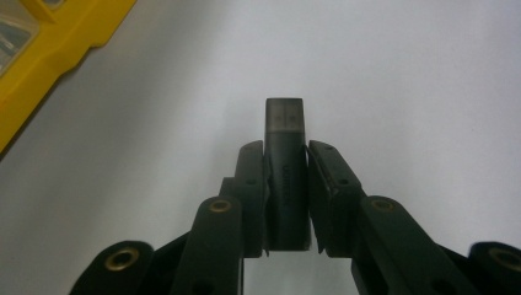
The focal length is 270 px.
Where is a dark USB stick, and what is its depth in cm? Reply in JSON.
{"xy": [284, 151], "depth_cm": 9.3}
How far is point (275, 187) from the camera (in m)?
0.09
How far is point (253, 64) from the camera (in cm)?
17.1
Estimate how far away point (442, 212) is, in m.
0.14
